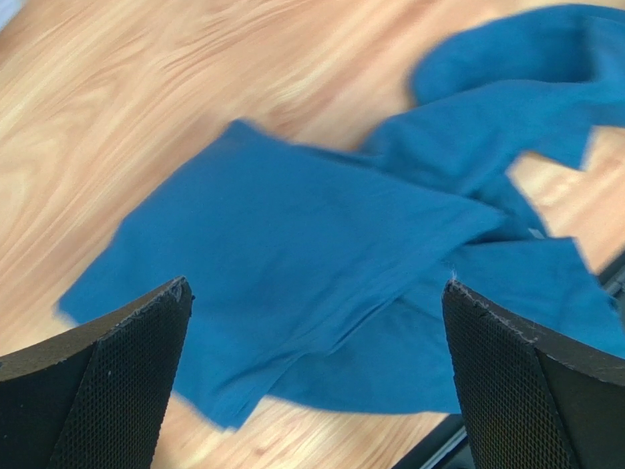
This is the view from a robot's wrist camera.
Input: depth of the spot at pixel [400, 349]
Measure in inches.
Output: approx. 13.8 in
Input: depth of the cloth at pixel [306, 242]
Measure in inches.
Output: approx. 13.0 in
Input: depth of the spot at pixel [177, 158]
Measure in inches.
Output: approx. 13.6 in
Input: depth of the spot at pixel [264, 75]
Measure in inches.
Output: approx. 13.6 in
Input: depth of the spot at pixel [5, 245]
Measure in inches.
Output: approx. 13.3 in
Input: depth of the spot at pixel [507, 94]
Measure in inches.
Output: approx. 12.9 in
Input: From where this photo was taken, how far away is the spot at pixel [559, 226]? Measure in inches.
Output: approx. 14.2 in
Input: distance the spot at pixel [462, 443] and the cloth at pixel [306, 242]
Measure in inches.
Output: approx. 8.5 in
